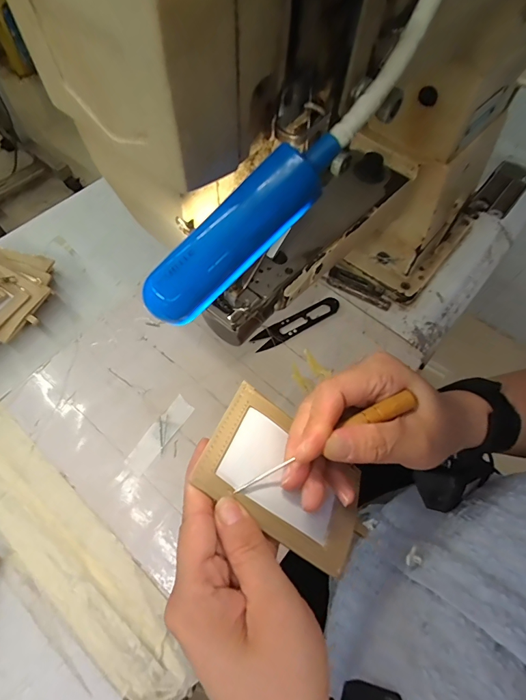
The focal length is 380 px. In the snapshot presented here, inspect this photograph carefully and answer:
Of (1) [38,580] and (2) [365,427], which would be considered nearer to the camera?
(2) [365,427]

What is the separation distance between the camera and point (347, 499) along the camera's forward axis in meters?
0.229

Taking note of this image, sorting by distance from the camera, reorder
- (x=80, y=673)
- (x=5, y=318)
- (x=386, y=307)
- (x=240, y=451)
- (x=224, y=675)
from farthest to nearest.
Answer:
1. (x=386, y=307)
2. (x=5, y=318)
3. (x=80, y=673)
4. (x=240, y=451)
5. (x=224, y=675)

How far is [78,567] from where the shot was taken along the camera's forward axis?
33.9cm

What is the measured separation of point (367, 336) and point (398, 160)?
0.193m

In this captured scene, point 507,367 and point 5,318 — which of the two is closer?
point 5,318

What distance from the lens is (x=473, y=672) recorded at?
20.9cm

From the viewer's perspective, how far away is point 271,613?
168 millimetres

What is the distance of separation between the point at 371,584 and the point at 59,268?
49.1 centimetres

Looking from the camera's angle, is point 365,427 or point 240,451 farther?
point 240,451

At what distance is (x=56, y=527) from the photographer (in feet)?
1.155

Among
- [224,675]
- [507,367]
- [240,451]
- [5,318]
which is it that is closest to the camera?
[224,675]

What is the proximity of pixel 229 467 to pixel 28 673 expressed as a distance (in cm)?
25.0

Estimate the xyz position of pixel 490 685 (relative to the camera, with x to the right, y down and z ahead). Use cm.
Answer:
(11.9, 17.5, 20.0)

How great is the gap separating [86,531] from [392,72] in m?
0.400

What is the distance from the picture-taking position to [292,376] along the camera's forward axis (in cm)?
43.7

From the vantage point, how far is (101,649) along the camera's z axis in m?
0.313

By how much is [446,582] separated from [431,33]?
39.8cm

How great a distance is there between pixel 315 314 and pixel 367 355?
0.260 ft

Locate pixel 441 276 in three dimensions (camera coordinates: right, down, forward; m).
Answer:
(0.242, -0.100, 0.521)

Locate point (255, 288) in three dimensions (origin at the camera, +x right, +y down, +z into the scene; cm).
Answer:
(-0.6, -4.9, 31.1)

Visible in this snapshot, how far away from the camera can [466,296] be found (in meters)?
0.530

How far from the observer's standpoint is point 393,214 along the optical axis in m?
0.430
